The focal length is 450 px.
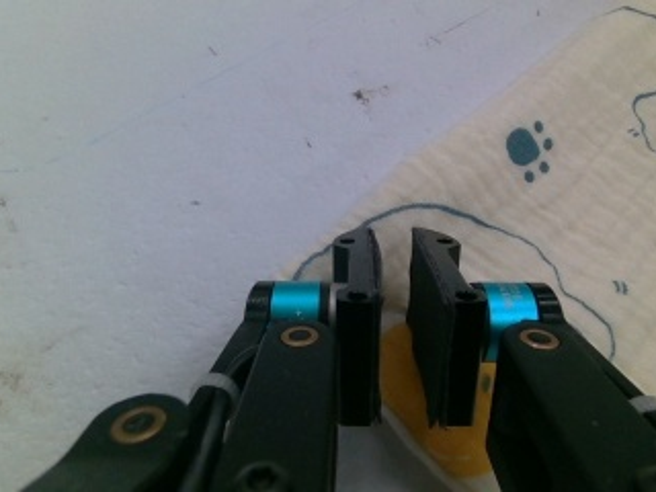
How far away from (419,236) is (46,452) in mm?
95

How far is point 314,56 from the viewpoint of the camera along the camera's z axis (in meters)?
0.163

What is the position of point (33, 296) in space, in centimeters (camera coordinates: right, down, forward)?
(-7.6, 1.3, 11.9)

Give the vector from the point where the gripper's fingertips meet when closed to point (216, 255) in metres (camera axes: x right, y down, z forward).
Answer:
(-0.046, -0.005, 0.011)

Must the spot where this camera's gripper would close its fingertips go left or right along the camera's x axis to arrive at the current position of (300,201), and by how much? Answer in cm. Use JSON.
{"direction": "left", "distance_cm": 2.3}

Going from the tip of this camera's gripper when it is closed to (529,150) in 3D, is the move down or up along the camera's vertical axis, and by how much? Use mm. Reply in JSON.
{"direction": "up", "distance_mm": 34}

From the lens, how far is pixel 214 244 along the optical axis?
0.411 feet

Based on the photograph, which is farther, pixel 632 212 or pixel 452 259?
pixel 632 212

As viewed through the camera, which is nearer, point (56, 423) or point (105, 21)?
point (56, 423)

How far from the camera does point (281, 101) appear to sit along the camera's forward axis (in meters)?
0.151

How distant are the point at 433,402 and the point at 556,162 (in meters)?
0.077

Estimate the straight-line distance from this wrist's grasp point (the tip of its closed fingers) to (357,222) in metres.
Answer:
0.016

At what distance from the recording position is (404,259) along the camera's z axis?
0.347ft

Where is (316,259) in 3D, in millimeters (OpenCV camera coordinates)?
(-3, 4, 123)

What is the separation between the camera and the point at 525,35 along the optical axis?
167mm

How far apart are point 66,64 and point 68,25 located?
0.022 m

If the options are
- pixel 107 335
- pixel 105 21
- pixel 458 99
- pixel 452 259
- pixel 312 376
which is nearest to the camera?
pixel 312 376

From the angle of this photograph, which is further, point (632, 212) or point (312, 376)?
point (632, 212)

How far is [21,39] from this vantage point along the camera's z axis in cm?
16.8

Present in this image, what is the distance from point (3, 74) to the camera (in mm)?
159

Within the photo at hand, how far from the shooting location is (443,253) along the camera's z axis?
0.291ft

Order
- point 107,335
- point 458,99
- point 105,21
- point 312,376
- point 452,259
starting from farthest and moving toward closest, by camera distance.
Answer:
1. point 105,21
2. point 458,99
3. point 107,335
4. point 452,259
5. point 312,376

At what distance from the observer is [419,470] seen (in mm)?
83

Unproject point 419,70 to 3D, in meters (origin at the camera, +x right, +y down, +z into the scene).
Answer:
(0.033, -0.063, 0.158)

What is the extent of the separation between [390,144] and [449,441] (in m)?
0.091

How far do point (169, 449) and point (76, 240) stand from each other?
9.4 centimetres
